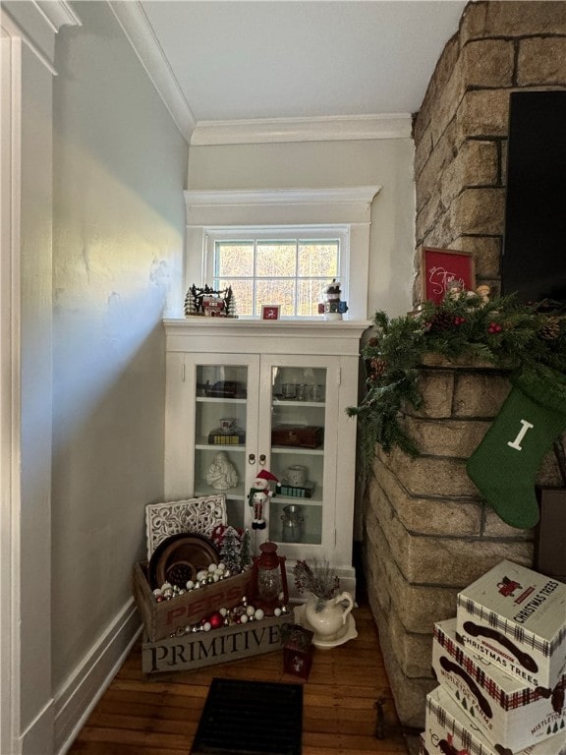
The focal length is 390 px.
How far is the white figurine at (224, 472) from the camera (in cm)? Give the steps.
Opposite edges: (222, 451), (222, 493)
True span ≈ 22.0 cm
Span in pixels = 493 - 451 = 42 px
Depth = focal length × true span / span in pixels = 390 × 22.0 / 42 = 204.3 cm
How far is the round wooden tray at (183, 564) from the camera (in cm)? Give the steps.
Opposite edges: (148, 582), (209, 539)
True span ≈ 33.0 cm
Span in pixels = √((209 - 148)² + (582 - 539)²) = 75 px
Depth = focal length × true span / span in pixels = 390 × 33.0 / 75 = 171.6 cm
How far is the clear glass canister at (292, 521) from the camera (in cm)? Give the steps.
Opposite edges: (292, 504), (292, 543)
True span ≈ 20.4 cm
Span in pixels = 543 - 504 = 39 px
Depth = focal length × true span / span in pixels = 390 × 20.4 / 39 = 204.0 cm
